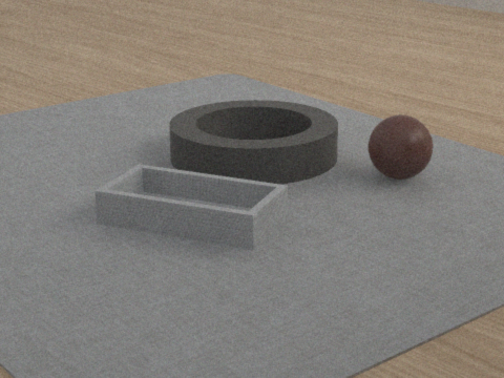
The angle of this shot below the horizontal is 21°.
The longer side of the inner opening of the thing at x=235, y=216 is 8.4cm.
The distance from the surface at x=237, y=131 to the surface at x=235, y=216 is 18.3cm.
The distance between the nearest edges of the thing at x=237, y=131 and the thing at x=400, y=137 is 2.5cm.
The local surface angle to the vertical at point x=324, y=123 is 90°.
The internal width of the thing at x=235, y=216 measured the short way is 3.8cm.
